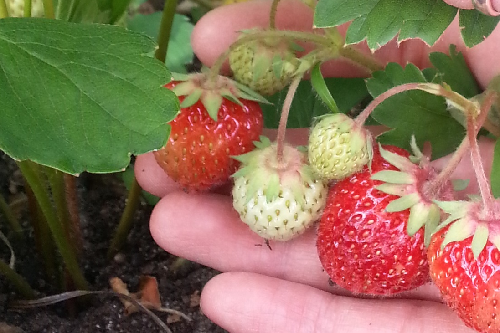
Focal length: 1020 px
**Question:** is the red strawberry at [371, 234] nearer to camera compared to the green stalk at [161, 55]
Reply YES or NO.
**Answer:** YES.

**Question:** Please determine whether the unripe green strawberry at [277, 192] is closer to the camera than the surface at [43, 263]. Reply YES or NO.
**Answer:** YES.

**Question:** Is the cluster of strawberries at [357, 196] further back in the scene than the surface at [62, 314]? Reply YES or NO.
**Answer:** NO.

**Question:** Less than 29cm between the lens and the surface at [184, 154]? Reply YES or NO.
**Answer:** YES.

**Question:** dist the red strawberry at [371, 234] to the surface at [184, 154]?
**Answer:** Measured in 3D, the distance from the red strawberry at [371, 234] to the surface at [184, 154] is 38mm.

